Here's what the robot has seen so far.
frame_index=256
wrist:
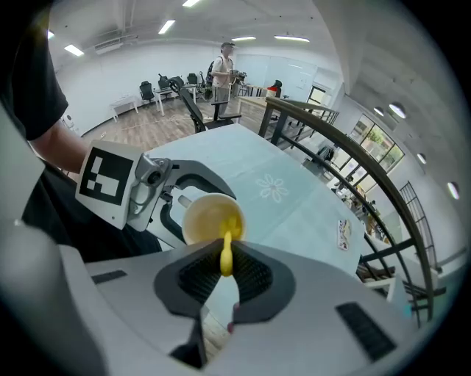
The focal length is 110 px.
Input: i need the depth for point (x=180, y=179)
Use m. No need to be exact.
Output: 0.15 meters
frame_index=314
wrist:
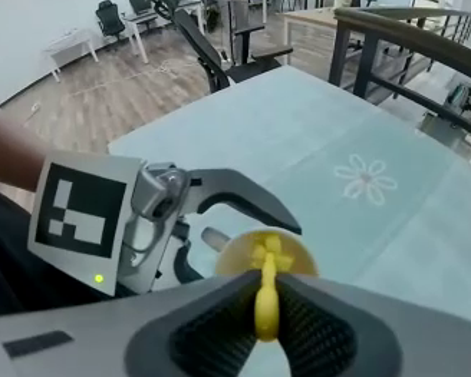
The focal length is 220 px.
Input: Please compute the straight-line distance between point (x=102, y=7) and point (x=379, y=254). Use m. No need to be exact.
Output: 5.94 meters
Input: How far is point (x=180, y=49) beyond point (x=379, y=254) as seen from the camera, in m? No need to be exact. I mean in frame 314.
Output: 3.04 meters
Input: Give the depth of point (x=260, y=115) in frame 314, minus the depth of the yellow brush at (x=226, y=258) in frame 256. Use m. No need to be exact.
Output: 0.56 meters
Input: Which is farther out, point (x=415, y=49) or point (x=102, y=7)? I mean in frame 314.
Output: Point (x=102, y=7)
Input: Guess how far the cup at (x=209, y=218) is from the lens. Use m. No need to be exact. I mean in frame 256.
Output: 0.15 meters
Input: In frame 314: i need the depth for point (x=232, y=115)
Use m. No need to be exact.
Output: 0.67 meters
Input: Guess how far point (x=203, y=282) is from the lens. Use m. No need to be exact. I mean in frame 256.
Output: 0.07 meters
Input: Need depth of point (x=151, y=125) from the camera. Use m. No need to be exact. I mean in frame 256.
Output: 2.42 meters
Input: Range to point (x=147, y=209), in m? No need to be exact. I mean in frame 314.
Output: 0.15 meters
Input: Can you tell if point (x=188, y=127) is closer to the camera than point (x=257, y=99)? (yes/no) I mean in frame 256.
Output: No
